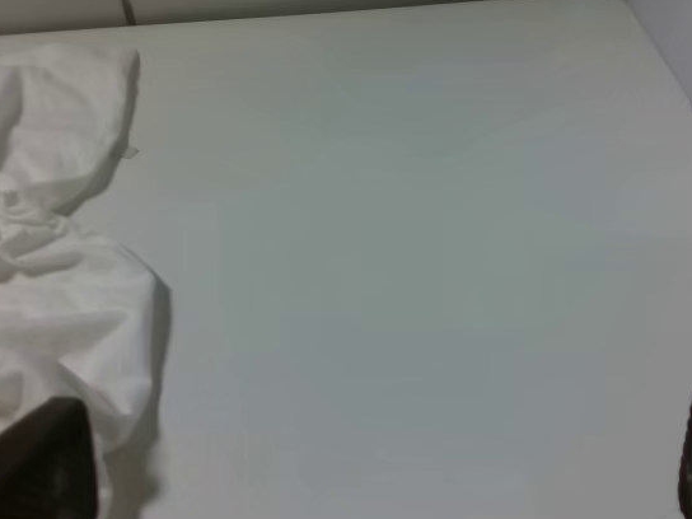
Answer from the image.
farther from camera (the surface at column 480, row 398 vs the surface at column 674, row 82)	The surface at column 674, row 82.
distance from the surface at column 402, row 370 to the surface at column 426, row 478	6 centimeters.
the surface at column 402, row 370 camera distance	43 centimeters.
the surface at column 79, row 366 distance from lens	43 centimeters.
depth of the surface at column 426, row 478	39 centimeters.
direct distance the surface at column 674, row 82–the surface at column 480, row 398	33 centimeters.
